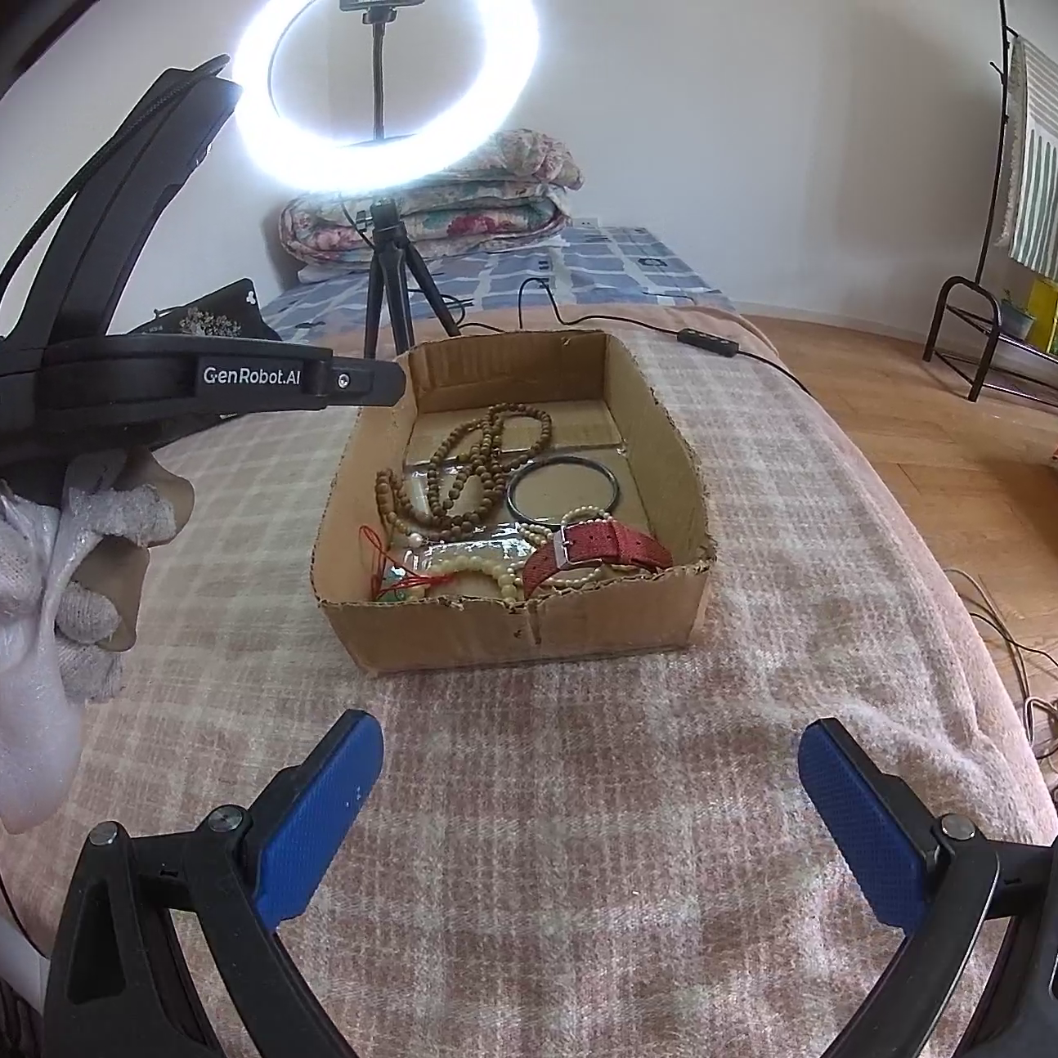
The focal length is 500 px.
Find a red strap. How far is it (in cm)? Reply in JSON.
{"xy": [589, 544], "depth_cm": 19.6}
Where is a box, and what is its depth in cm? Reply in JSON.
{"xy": [566, 374], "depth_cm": 37.7}
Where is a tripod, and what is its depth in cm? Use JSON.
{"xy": [393, 253], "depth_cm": 36.7}
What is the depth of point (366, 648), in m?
0.193
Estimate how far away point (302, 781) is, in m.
0.076
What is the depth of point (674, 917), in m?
0.150
